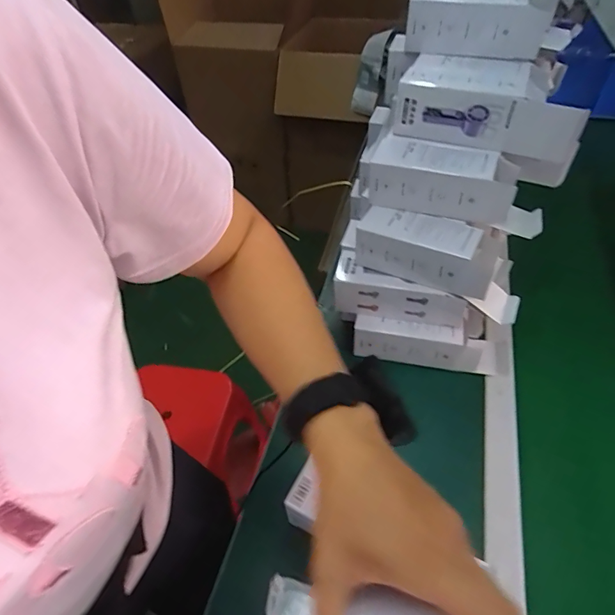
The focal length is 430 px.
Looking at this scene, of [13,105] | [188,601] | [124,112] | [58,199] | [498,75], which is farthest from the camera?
[498,75]

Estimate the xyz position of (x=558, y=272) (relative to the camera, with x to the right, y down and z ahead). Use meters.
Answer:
(0.656, -0.091, 1.113)

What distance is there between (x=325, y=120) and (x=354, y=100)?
13.6 centimetres

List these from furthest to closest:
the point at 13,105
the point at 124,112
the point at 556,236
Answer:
the point at 556,236
the point at 124,112
the point at 13,105

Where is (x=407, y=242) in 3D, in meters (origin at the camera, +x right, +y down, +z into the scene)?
(0.135, -0.088, 0.575)

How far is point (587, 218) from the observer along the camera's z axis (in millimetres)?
1065

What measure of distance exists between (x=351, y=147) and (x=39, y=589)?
62.49 inches

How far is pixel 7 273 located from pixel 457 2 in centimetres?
65.1

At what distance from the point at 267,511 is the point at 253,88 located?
1.565 metres

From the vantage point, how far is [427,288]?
605 millimetres

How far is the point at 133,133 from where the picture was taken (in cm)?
21.5

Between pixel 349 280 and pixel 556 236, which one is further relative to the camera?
pixel 556 236

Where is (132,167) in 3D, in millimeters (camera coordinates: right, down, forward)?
(-92, -73, 224)

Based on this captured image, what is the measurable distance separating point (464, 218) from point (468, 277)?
0.090m

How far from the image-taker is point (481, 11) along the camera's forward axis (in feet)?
1.863

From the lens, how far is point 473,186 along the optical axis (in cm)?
54.2

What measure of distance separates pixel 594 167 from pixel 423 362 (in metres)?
0.789

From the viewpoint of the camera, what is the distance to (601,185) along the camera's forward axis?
1030 millimetres

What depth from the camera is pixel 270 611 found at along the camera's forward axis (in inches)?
16.58

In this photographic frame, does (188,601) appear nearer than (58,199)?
No

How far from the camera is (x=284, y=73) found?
60.88 inches

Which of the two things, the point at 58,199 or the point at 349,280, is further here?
the point at 349,280

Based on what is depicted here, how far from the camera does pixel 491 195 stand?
55.3 cm
